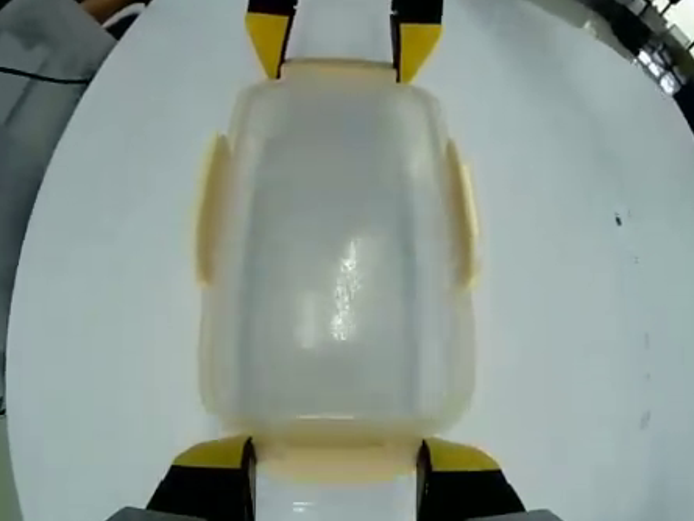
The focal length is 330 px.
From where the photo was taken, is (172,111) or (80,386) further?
(172,111)

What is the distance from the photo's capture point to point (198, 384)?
0.181 meters

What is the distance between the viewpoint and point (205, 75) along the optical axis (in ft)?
0.857

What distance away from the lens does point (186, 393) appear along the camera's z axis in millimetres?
178

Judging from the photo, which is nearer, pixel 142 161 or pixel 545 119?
pixel 142 161

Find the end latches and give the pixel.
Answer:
(336, 456)

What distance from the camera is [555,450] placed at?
0.622ft

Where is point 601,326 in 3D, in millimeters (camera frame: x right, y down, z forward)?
(228, 51, 226)

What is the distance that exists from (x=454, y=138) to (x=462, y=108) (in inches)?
1.78

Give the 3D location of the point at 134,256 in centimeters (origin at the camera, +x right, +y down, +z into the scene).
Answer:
(-15.1, -0.6, 20.2)

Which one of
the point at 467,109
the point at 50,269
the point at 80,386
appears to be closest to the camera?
the point at 80,386

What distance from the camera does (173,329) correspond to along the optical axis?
190 mm

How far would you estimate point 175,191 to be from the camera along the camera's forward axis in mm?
220

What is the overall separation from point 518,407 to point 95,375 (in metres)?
0.304

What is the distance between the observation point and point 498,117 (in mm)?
281

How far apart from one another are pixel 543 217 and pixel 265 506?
30.7 cm

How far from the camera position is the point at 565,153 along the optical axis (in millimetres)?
283

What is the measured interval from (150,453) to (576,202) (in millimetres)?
412
